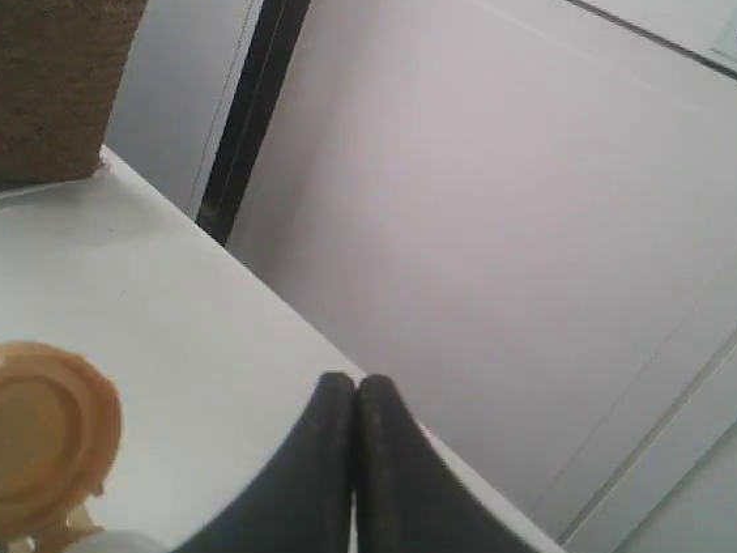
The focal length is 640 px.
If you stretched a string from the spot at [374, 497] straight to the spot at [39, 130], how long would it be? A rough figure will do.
Best guess: 62 cm.
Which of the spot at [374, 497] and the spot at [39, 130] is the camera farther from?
That would be the spot at [39, 130].
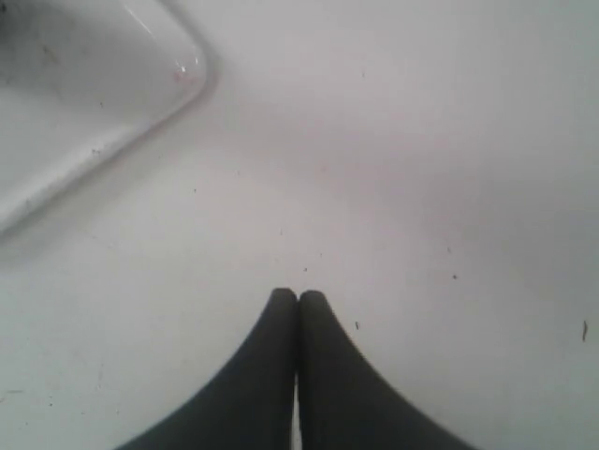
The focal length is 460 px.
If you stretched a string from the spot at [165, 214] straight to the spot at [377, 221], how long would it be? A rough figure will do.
Best guess: 14 cm.
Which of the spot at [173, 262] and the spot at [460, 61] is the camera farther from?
That would be the spot at [460, 61].
